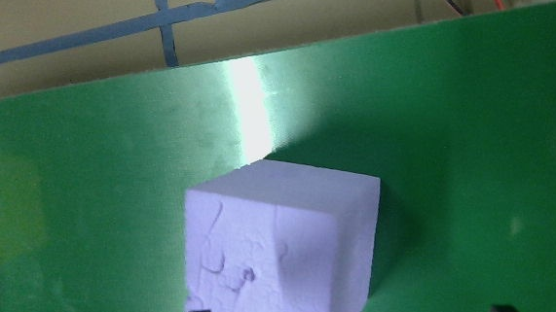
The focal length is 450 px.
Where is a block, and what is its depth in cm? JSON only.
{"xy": [279, 232], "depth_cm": 15.5}
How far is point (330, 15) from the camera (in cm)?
26.0
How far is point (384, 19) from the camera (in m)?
0.25
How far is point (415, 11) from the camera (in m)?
0.24
